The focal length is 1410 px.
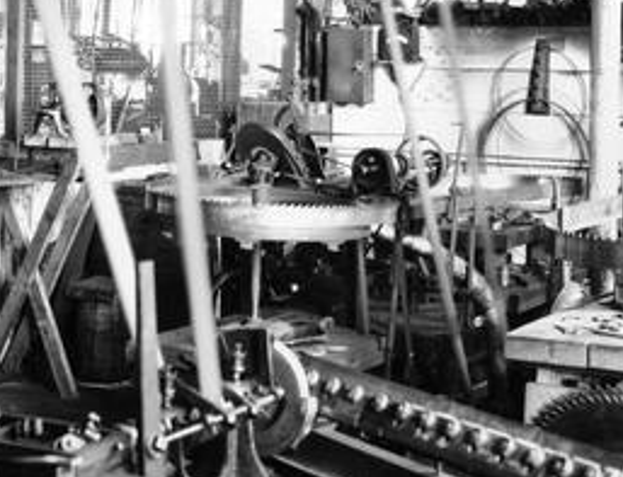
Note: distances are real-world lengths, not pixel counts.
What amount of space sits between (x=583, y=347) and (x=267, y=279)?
2.76 metres

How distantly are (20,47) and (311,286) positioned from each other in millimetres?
2015

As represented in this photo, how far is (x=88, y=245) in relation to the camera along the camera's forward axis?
270 inches

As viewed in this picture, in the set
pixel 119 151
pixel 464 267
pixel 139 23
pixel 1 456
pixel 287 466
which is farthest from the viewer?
pixel 139 23

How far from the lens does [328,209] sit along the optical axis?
4.81 meters

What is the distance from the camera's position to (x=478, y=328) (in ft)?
17.5

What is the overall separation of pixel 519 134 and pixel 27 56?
10.3ft

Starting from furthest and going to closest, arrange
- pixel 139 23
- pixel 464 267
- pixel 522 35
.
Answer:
1. pixel 139 23
2. pixel 522 35
3. pixel 464 267

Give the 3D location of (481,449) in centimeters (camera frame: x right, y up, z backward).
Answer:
(31, -38, -257)

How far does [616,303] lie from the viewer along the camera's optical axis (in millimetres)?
4397

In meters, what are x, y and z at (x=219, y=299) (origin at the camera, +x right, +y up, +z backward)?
(-0.41, -0.27, -6.25)

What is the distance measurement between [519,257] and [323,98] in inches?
88.3

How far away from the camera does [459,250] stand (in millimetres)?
6087

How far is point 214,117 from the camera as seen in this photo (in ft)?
29.7

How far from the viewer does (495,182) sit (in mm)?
6461

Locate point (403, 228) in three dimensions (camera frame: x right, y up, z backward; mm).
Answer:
(337, 36, -5152)

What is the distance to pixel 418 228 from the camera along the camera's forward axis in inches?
221

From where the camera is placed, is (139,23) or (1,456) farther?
(139,23)

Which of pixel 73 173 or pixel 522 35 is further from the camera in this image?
pixel 522 35

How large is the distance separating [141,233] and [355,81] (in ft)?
4.36

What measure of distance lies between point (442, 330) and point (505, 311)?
30cm

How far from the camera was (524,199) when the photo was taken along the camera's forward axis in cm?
622

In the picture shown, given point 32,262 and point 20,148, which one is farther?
point 20,148
